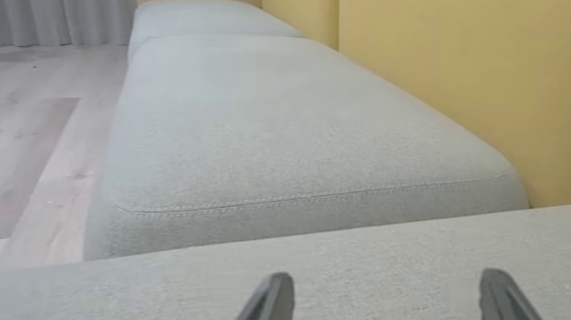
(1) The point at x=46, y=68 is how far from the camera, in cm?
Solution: 288.6
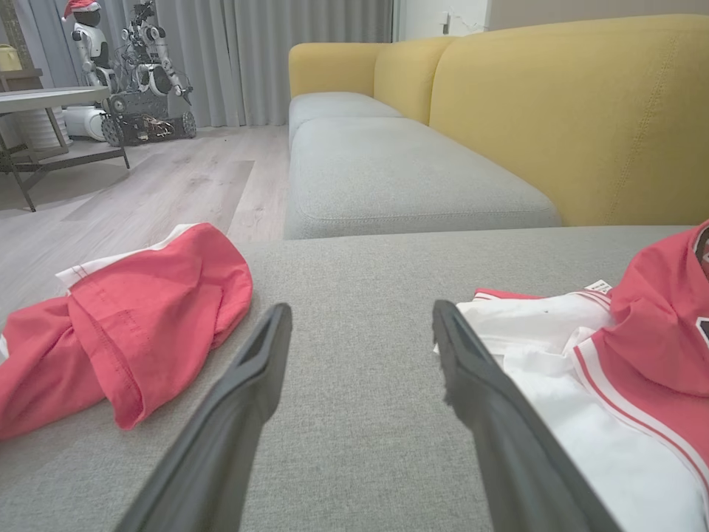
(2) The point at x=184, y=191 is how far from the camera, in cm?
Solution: 185.6
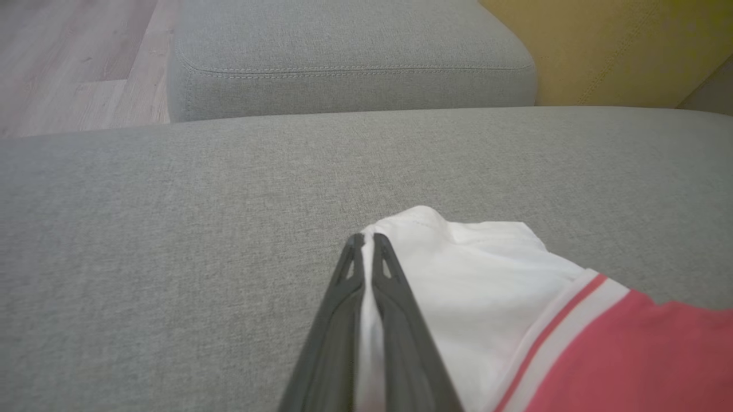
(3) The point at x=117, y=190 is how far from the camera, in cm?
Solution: 15.2
